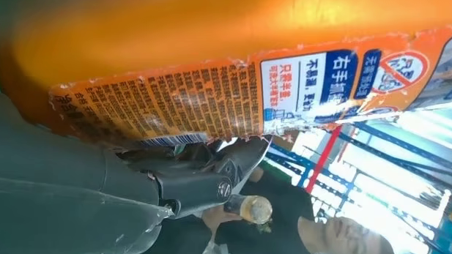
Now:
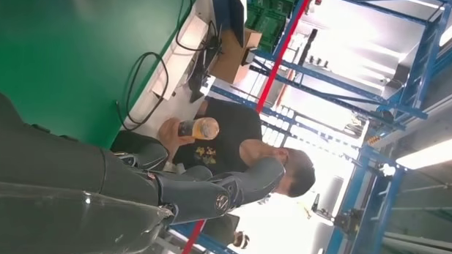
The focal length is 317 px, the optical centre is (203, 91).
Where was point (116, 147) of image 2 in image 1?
hidden
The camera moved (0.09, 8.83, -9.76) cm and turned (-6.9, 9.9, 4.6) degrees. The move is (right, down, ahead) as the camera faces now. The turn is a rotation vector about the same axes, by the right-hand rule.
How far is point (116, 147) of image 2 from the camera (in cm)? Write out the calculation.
In image 1: hidden, so can't triangulate
Estimated depth ≈ 76.3 cm
